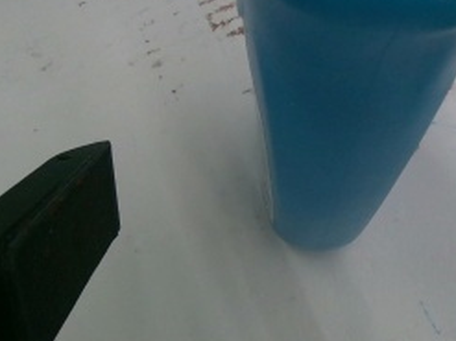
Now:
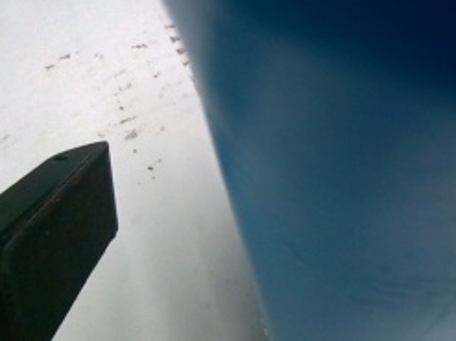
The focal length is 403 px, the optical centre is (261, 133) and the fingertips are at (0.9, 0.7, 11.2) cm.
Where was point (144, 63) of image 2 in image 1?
[165, 2]
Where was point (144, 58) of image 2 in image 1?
out of view
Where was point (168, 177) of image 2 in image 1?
[190, 100]
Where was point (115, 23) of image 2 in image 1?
out of view
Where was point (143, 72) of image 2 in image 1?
[163, 10]
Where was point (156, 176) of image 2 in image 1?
[179, 98]
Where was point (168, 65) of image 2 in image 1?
[186, 4]
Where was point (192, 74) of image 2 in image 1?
[208, 14]
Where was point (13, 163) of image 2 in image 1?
[60, 85]
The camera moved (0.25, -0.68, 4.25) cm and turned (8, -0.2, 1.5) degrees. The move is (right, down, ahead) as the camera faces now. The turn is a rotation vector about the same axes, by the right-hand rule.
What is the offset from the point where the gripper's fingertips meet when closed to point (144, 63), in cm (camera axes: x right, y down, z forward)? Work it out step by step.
In image 1: (165, 2)
Lens distortion: small
Without the rotation = (165, 2) rotated by (-8, 0.2, -1.5) degrees = (167, 64)
Parallax in x = 167 - 144 = 23 px
Pixels from centre = 167 - 261 = -94 px
Depth = (focal length * move right - pixels from centre * move ahead) / parallax = (403 * 0.25 - (-94) * 4.25) / 23 = (100.75 - (-399.5)) / 23 = 500.25 / 23 = 21.8 cm
Right of the camera = (x - centre x) * depth / focal length = (144 - 261) * 21.8 / 403 = -6.3 cm
Down from the camera = (y - centre y) * depth / focal length = (63 - 133) * 21.8 / 403 = -3.8 cm
From the fingertips = (right, down, depth) - fingertips = (-6.3, -3.8, 21.8) - (0.9, 0.7, 11.2) = (-7.2, -4.5, 10.6) cm
Between the fingers? no
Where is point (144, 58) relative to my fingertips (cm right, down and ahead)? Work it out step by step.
In image 1: out of view, so can't triangulate
Depth ~ 22.9 cm
Right of the camera = (x - centre x) * depth / focal length = (144 - 261) * 22.9 / 403 = -6.6 cm
Down from the camera = (y - centre y) * depth / focal length = (58 - 133) * 22.9 / 403 = -4.3 cm
From the fingertips = (right, down, depth) - fingertips = (-6.6, -4.3, 22.9) - (0.9, 0.7, 11.2) = (-7.5, -5.0, 11.7) cm
Between the fingers? no
